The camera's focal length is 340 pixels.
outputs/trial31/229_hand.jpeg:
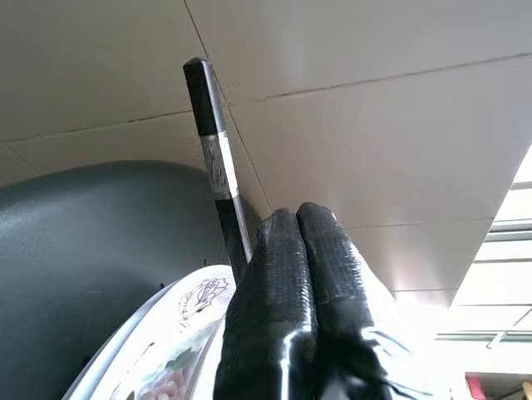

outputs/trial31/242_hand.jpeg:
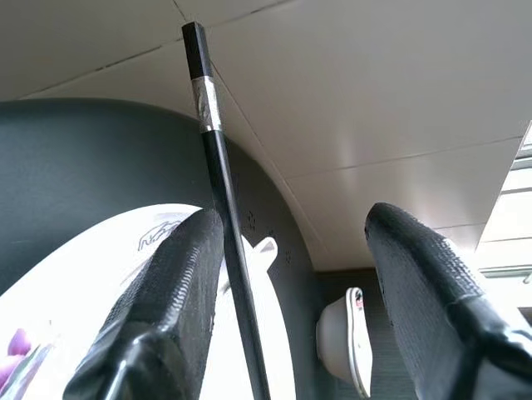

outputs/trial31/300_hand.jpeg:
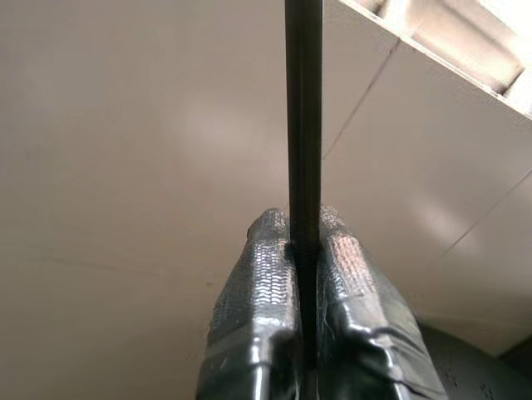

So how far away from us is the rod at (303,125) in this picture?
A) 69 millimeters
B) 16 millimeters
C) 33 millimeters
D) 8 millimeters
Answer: A) 69 millimeters
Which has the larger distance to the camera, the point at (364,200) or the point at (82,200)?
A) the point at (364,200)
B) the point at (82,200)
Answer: A) the point at (364,200)
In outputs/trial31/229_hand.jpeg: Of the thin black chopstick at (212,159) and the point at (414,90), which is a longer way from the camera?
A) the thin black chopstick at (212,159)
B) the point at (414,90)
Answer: B) the point at (414,90)
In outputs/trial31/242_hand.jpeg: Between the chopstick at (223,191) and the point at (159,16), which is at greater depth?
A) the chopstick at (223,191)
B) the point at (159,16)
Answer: B) the point at (159,16)
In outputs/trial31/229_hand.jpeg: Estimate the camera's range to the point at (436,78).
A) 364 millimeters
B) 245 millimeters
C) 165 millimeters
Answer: B) 245 millimeters
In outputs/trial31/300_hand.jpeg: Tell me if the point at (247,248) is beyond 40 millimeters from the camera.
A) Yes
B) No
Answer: A) Yes
